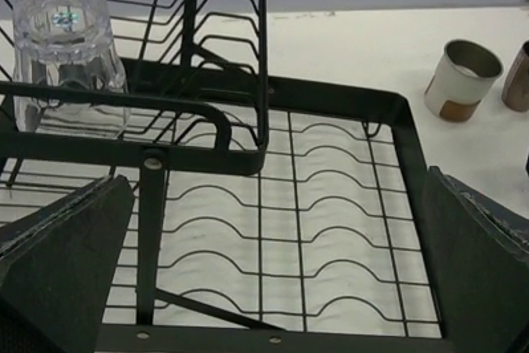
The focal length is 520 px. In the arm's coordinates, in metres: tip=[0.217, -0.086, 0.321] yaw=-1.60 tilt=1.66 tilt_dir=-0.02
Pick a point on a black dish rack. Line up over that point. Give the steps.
Black dish rack: at (281, 248)
Where the gripper would land: below the picture
Gap right in the picture ≈ 0.050 m
Gap up in the picture ≈ 0.177 m
Picture right, in the arm's axes = (cos(yaw), sin(yaw)) = (cos(-1.60), sin(-1.60)) = (-0.029, -1.000)
Picture up, in the arm's axes = (-sin(yaw), cos(yaw)) = (1.000, -0.029)
Move = gap right × picture right + gap up × picture up = 0.050 × (-0.029, -1.000) + 0.177 × (1.000, -0.029) = (0.176, -0.055) m
Target = tip + move = (0.217, -0.086) + (0.176, -0.055) = (0.393, -0.141) m
Distance to move = √(0.176² + (-0.055)²) = 0.184 m
Lined up already (within 0.02 m)? 0.184 ≥ 0.02, so no
